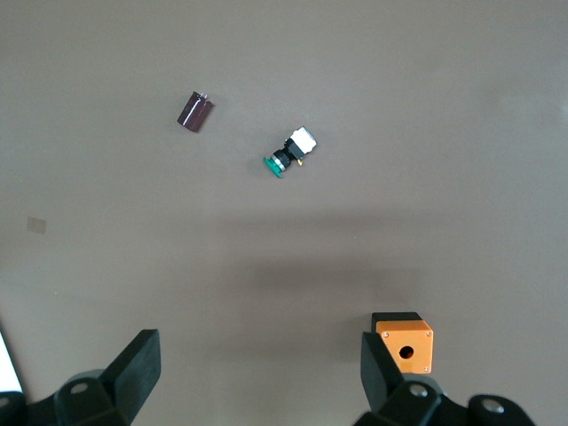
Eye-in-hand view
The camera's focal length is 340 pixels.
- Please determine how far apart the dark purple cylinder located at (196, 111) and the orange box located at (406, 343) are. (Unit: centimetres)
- 45.8 cm.
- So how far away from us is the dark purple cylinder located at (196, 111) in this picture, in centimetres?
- 49.4 cm.
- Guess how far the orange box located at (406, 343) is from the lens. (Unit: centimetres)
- 50.7 cm.
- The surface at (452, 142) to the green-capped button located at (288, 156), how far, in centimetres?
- 25.0 cm.
